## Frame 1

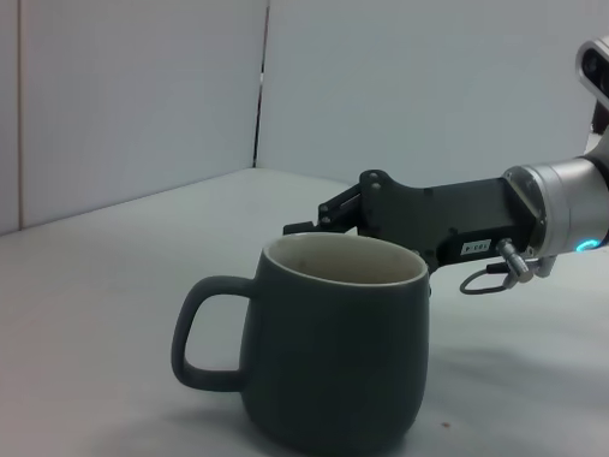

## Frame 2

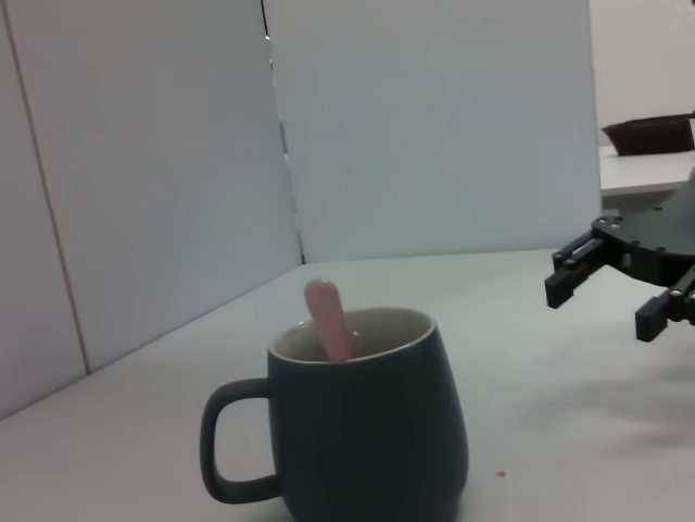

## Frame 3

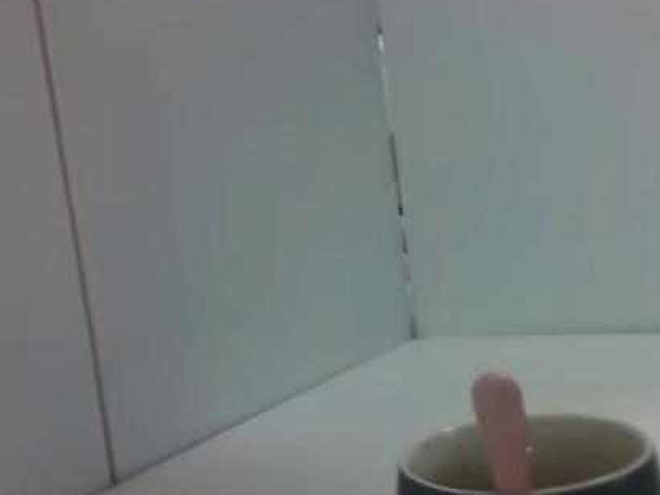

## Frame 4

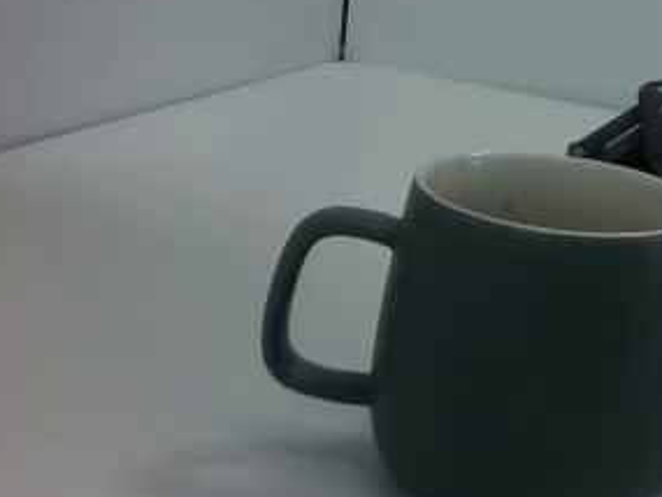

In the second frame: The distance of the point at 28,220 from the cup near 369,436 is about 0.381 metres.
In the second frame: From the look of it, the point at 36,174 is 0.540 metres from the camera.
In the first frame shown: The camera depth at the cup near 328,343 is 0.313 metres.
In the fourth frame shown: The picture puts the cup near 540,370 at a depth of 0.357 metres.
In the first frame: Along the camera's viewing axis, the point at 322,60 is 0.883 metres out.
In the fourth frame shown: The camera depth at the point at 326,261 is 0.581 metres.
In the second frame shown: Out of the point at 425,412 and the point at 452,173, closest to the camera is the point at 425,412.
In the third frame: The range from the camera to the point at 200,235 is 0.673 metres.
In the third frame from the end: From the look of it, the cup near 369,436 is 0.278 metres from the camera.
